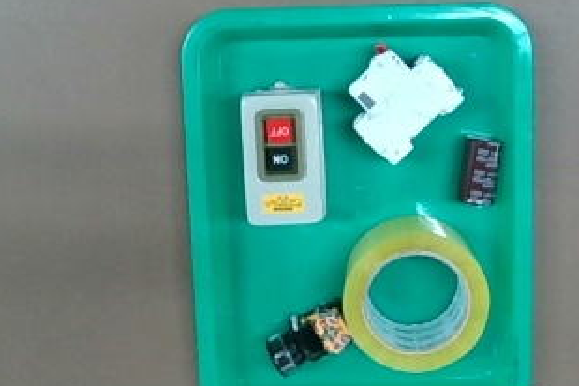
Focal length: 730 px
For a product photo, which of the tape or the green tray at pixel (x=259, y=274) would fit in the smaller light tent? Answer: the tape
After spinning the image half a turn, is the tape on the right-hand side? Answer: no
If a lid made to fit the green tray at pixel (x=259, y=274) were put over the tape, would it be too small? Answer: no
